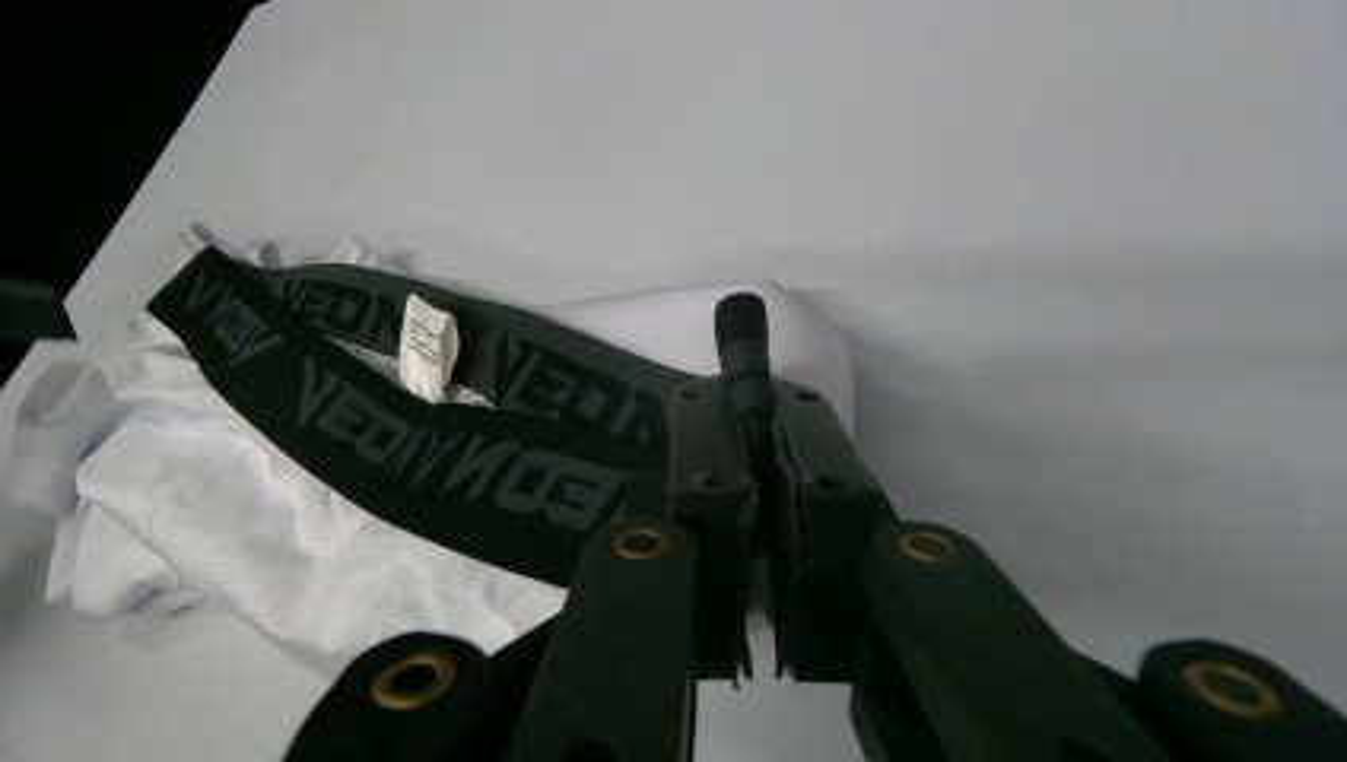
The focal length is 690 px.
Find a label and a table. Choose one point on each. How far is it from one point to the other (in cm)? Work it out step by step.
Label: at (424, 344), depth: about 19.6 cm
Table: at (951, 192), depth: about 15.8 cm
Difference in the image plane: about 13.9 cm
Depth difference = 19.6 - 15.8 = 3.8 cm
Total distance = sqrt(difference in the image plane^2 + depth difference^2) = sqrt(13.9^2 + 3.8^2) = 14.4 cm
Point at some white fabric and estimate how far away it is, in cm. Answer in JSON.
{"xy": [208, 490], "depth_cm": 21.8}
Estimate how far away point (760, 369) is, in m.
0.11
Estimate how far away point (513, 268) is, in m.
0.23
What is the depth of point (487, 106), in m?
0.29
